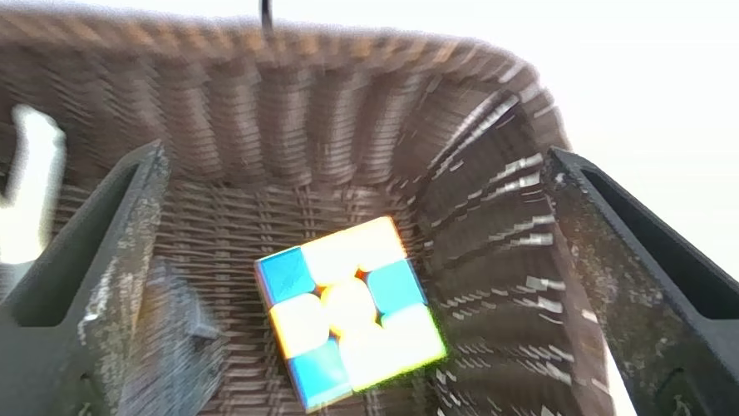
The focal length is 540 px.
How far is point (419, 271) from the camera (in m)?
0.28
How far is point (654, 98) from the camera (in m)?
0.27
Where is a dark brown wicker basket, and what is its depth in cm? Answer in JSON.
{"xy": [331, 129], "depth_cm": 25.3}
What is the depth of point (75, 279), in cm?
8.7
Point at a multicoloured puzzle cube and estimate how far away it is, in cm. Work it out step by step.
Pixel: (357, 331)
Edge pixels: (318, 239), (376, 383)
Apparent span = √((376 − 318)² + (383 − 239)²) = 155 px
Actual span ≈ 6.6 cm
Depth = focal length × actual span / apparent span = 540 × 6.6 / 155 = 23.0 cm
